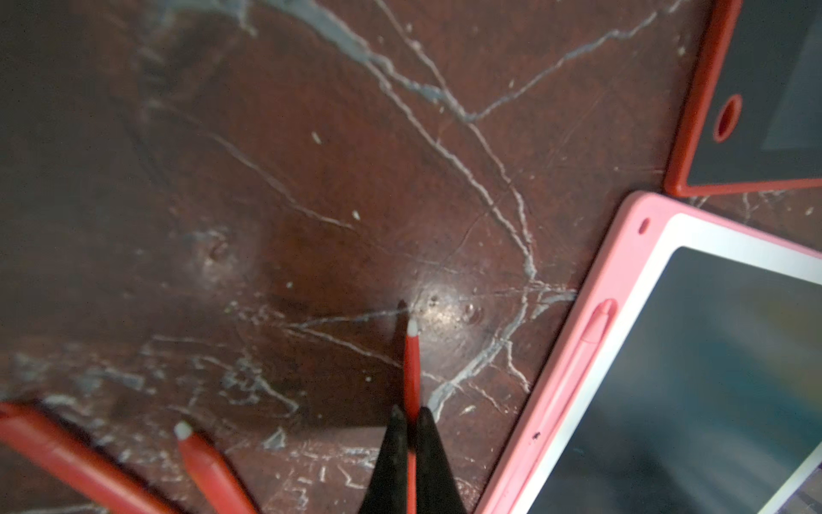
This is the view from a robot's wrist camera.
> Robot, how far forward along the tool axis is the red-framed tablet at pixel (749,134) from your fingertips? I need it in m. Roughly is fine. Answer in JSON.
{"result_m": 0.03}
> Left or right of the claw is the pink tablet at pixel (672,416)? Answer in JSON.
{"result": "right"}
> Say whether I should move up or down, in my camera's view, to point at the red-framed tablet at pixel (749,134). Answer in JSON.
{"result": "up"}
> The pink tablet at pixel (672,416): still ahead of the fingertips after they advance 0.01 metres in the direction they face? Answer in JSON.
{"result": true}
